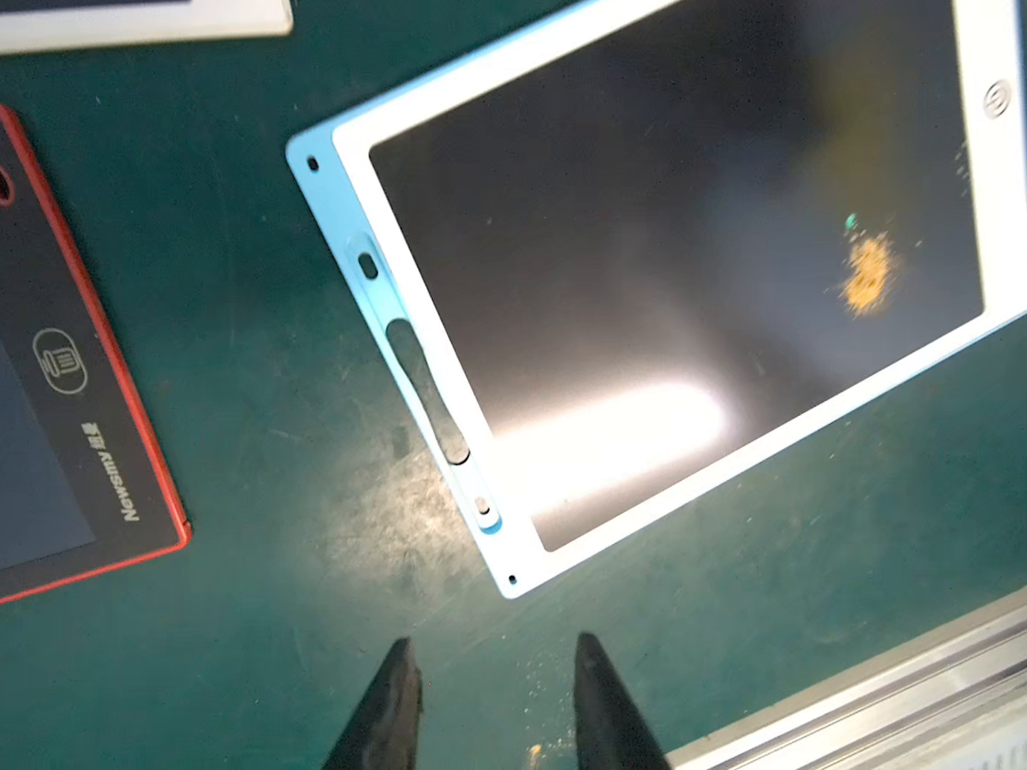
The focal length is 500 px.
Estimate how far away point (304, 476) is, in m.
0.195
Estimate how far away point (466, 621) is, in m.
0.225
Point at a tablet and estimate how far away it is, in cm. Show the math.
Pixel: (674, 222)
Opposite edges: (392, 372), (1020, 60)
Apparent size = sqrt((1020 - 392)^2 + (372 - 60)^2) = 701 px
Real size ≈ 28.6 cm
Distance from the camera = focal length * real size / apparent size = 500 * 28.6 / 701 = 20.4 cm
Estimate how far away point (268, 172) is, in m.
0.167
